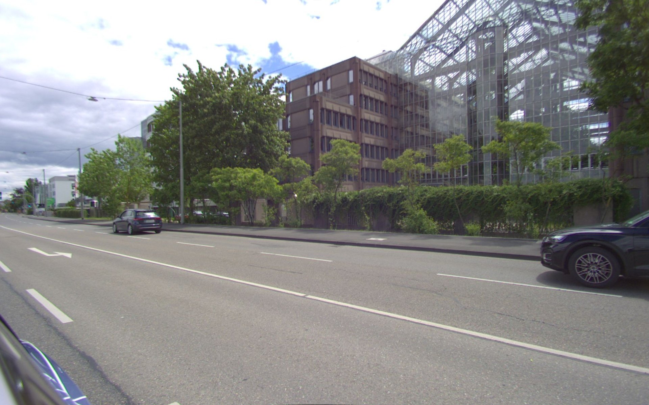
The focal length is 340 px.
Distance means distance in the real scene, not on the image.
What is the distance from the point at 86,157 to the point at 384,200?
3901cm

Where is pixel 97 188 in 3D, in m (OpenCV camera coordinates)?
(-26.54, -1.52, 40.42)

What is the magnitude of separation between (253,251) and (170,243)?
18.3 feet

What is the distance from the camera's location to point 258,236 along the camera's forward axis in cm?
1668

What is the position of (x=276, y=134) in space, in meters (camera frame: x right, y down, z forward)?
(-3.98, -6.02, 31.19)

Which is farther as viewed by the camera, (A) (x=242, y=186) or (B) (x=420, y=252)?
(A) (x=242, y=186)

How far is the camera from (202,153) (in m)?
30.9

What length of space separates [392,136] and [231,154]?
27.1 m

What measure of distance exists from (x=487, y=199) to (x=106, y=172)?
148 ft

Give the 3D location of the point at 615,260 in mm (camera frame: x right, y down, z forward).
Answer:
(5090, 992, 5801)

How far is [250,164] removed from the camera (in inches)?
1269

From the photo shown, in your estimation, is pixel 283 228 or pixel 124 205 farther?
pixel 124 205

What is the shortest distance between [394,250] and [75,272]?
29.5 ft

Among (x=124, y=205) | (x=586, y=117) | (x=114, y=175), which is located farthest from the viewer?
(x=124, y=205)

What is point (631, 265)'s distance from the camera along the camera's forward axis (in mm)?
5720

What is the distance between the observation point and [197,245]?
1397 cm

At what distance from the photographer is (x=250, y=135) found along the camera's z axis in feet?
92.5

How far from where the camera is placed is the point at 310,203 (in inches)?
893

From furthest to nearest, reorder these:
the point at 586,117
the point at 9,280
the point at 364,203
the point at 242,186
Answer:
the point at 586,117, the point at 242,186, the point at 364,203, the point at 9,280

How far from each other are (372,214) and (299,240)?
6.06m

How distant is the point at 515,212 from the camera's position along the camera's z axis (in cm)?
1286

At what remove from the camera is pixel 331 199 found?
19.1m

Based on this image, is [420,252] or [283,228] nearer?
[420,252]
